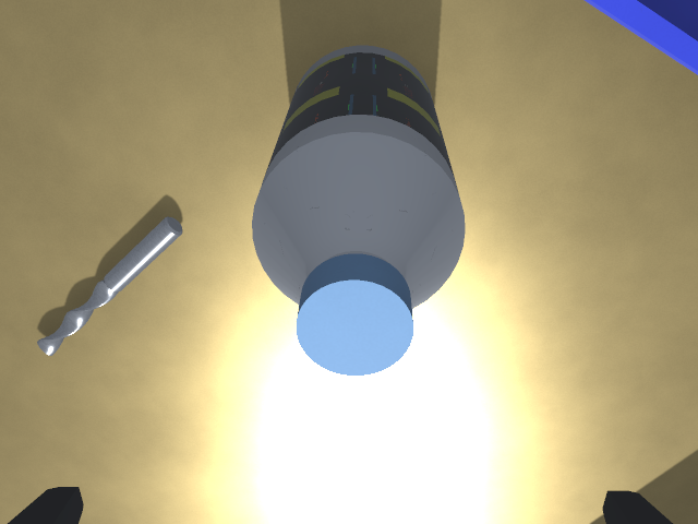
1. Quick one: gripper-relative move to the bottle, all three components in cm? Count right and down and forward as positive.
(+0, -1, +9)
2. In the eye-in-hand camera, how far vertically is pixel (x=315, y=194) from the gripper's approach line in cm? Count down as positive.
-1
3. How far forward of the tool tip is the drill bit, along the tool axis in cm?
23
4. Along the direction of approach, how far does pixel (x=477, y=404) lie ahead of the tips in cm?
23
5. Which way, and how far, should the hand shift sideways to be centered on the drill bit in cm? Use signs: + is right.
-12
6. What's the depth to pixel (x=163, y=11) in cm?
29
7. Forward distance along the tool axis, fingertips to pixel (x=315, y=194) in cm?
10
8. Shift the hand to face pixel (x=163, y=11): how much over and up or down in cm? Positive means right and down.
(-8, -4)
